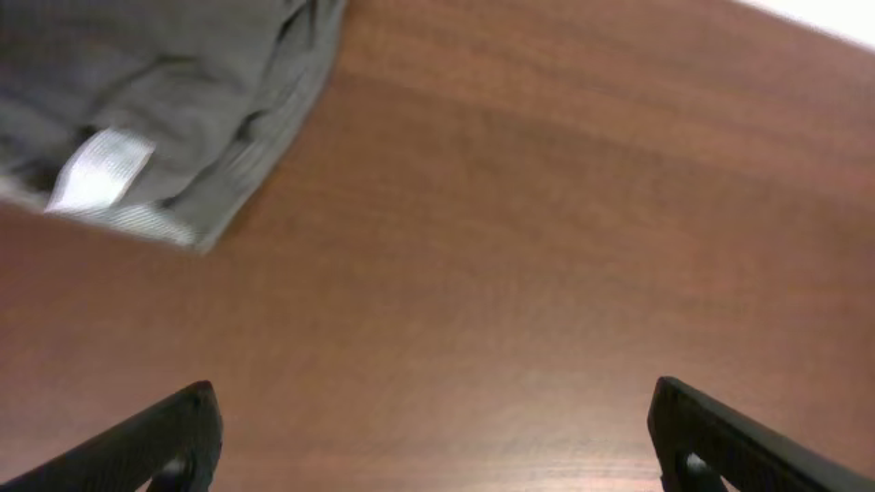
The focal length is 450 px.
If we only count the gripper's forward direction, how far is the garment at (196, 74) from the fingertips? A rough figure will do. 0.16 m
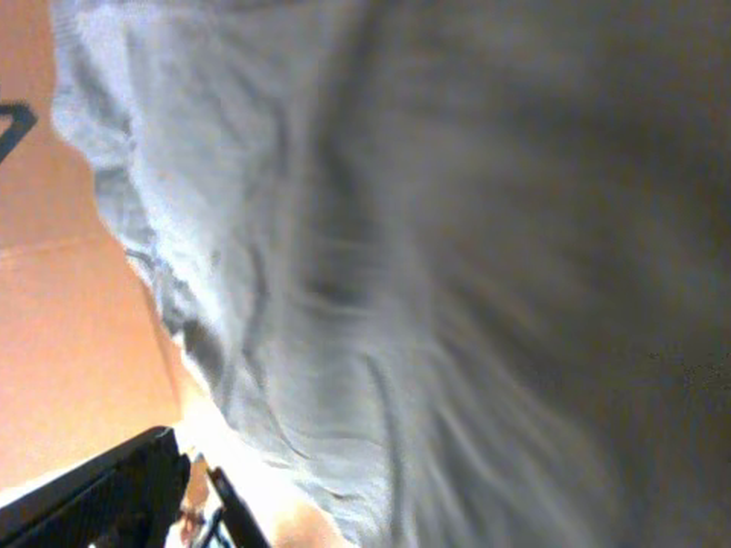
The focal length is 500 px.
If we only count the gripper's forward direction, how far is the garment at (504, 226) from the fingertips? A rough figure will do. 0.04 m
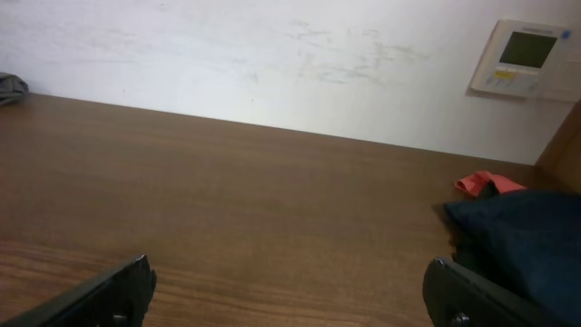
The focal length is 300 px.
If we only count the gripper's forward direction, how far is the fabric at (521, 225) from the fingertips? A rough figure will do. 0.22 m
